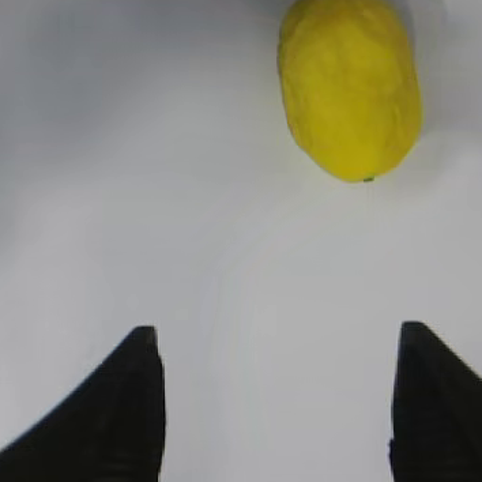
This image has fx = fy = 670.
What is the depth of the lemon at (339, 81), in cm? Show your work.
Real span ~ 4.7 cm
Edge pixels: (283, 91), (414, 68)
Span in the image = sqrt((414 - 283)**2 + (91 - 68)**2) = 133 px
Distance from the camera = focal length * real span / span in the image = 670 * 4.7 / 133 = 23.7 cm
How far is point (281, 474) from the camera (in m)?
0.275
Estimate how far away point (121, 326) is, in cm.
27.8
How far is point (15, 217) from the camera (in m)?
0.279
